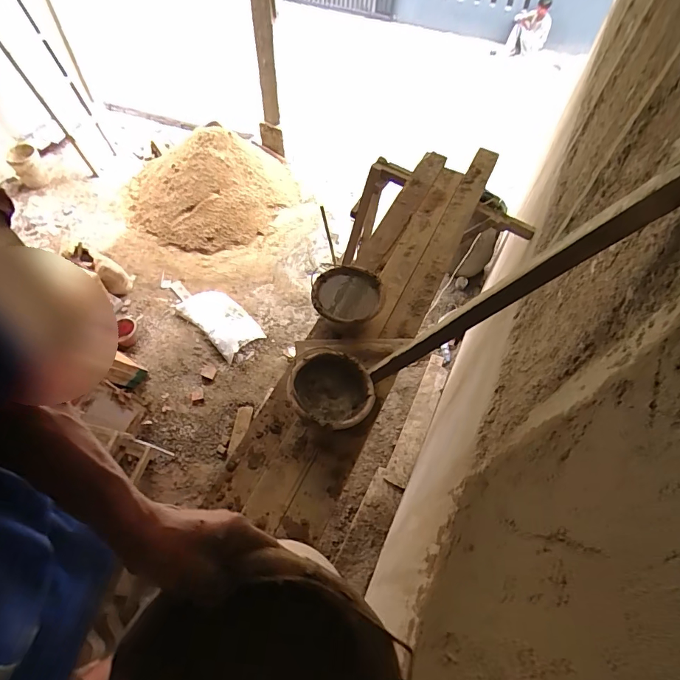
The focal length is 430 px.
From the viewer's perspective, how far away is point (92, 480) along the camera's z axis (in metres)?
0.340

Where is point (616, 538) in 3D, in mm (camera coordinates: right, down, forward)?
(274, 196, 421)

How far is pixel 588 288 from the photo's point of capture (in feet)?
3.037

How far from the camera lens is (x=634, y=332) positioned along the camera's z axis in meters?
0.591

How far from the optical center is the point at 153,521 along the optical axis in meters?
0.333

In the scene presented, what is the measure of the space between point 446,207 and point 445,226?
0.086 metres

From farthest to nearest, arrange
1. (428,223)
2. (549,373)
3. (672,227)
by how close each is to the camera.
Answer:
(428,223)
(549,373)
(672,227)

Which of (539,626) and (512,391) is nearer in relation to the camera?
(539,626)

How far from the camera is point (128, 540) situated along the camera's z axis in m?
0.332

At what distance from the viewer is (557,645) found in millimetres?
442

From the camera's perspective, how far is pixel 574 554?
1.605 ft

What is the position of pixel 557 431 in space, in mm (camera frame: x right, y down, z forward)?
(357, 149, 697)

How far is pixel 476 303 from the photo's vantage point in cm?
92.8

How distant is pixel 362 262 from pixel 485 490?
1.161 metres

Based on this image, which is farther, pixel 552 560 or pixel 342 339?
pixel 342 339

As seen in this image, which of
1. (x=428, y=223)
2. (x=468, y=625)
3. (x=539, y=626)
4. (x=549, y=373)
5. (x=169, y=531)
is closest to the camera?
(x=169, y=531)

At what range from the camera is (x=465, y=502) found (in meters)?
1.089

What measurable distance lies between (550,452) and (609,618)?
0.332m

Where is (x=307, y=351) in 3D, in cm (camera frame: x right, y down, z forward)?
(-10.4, 3.6, 134.6)

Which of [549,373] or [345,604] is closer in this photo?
[345,604]

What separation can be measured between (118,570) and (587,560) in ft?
1.855

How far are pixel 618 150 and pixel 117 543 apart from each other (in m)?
1.326

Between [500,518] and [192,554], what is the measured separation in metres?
0.647
